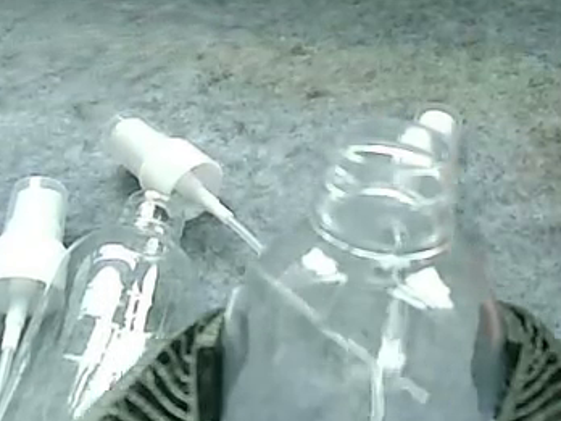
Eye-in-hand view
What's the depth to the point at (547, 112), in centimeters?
About 26.0 cm.

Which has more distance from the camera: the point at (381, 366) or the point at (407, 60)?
The point at (407, 60).

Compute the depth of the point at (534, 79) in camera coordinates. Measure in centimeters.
About 27.1 cm.

